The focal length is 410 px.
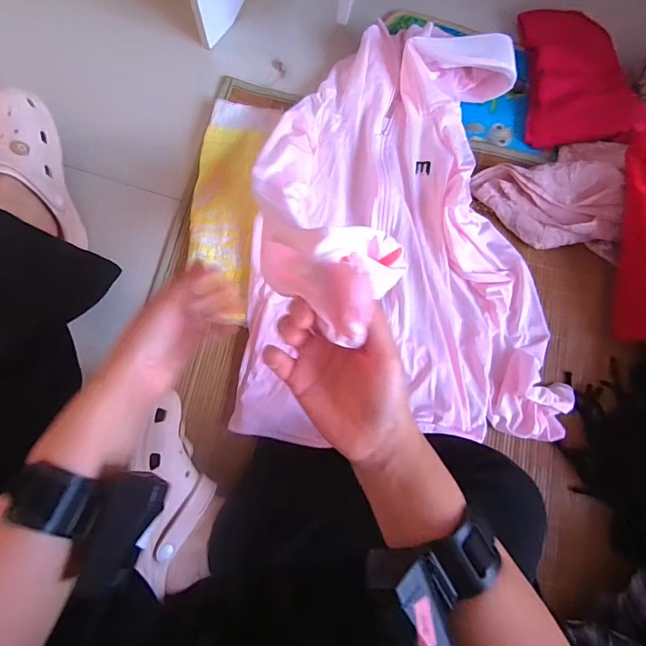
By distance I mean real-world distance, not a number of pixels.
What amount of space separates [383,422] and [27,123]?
0.584m

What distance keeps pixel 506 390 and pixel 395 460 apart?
0.338 m

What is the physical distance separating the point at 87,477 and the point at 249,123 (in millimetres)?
507

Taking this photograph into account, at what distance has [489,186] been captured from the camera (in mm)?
595

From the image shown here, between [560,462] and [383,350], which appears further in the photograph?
[560,462]

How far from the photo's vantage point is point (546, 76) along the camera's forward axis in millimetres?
616

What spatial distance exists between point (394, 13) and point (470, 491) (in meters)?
0.707

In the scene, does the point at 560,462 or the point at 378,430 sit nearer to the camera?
the point at 378,430

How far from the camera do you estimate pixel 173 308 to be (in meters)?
0.334

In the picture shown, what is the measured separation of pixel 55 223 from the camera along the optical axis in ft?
1.689

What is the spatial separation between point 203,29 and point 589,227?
0.631m

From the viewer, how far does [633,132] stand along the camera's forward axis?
1.850ft

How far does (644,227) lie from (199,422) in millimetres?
635

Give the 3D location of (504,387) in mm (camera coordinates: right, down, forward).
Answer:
(239, 80, 573)

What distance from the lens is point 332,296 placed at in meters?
0.271

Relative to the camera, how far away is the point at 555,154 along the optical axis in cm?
63.2

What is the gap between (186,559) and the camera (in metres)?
0.492

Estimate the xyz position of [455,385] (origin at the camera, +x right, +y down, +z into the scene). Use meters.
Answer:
(0.171, 0.076, 0.560)

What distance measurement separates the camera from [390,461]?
29.3 centimetres

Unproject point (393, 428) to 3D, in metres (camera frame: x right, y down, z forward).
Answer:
(0.047, 0.068, 0.291)

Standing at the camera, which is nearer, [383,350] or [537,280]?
[383,350]
